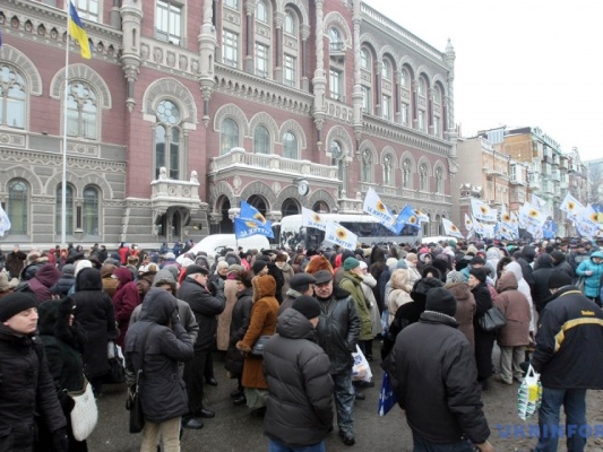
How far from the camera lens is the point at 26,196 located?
58.0 feet

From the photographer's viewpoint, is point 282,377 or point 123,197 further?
point 123,197

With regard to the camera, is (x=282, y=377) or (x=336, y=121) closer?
(x=282, y=377)

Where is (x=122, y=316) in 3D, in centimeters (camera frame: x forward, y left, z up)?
(608, 269, -137)

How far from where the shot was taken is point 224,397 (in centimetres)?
592

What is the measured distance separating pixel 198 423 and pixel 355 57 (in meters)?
32.0

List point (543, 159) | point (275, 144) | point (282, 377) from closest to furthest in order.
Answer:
point (282, 377) < point (275, 144) < point (543, 159)

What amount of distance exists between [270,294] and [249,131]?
2172 cm

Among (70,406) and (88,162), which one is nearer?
(70,406)

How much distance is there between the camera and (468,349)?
9.67 ft

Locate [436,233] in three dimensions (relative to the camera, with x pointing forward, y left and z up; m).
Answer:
(41.58, -13.72, -0.75)

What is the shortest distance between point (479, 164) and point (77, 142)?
43.3m

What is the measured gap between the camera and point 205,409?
209 inches

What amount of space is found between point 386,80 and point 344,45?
7.15 metres

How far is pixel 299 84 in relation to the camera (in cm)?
2889

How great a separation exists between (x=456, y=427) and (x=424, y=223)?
127 feet

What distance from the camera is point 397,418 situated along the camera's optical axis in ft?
17.2

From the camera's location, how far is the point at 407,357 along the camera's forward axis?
123 inches

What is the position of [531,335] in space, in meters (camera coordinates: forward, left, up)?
(7.47, -4.20, -2.00)

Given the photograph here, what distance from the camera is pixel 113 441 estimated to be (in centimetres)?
467

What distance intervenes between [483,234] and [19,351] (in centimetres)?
2203

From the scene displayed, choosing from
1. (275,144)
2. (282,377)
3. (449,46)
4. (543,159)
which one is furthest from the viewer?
(543,159)

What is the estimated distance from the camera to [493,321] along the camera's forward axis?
5.86 m
